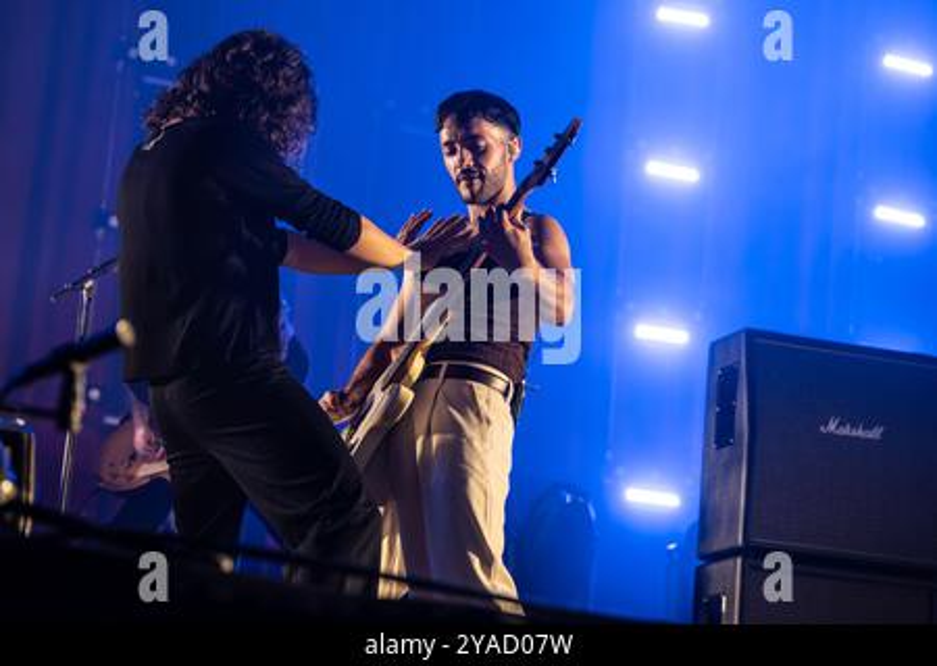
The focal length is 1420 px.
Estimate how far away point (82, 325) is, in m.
2.039
